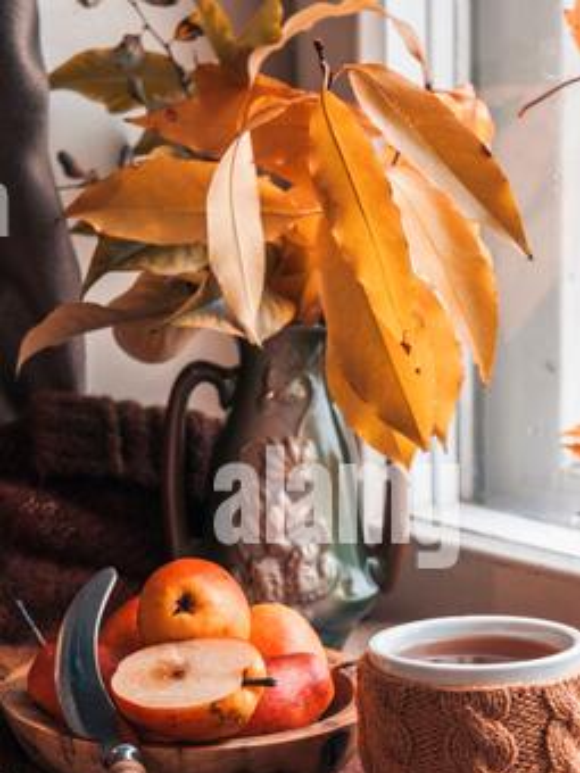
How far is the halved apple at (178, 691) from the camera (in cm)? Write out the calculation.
Edge pixels: (111, 694), (262, 686)
Real size ≈ 6.0 cm
Size in pixels = sqrt((262 - 111)^2 + (694 - 686)^2) = 151 px
Focal length ≈ 2760 px
Depth = focal length * real size / size in pixels = 2760 * 6.0 / 151 = 109.7 cm
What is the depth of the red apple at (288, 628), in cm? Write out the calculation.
Edge pixels: (250, 640), (320, 640)
Real size ≈ 2.9 cm
Size in pixels = 320 - 250 = 70 px
Depth = focal length * real size / size in pixels = 2760 * 2.9 / 70 = 114.3 cm
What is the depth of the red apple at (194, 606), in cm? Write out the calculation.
Edge pixels: (137, 605), (249, 605)
Real size ≈ 4.6 cm
Size in pixels = 249 - 137 = 112 px
Depth = focal length * real size / size in pixels = 2760 * 4.6 / 112 = 113.4 cm
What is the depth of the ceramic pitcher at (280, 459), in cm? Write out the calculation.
Edge pixels: (320, 326), (322, 641)
Real size ≈ 15.0 cm
Size in pixels = sqrt((322 - 320)^2 + (641 - 326)^2) = 315 px
Depth = focal length * real size / size in pixels = 2760 * 15.0 / 315 = 131.4 cm
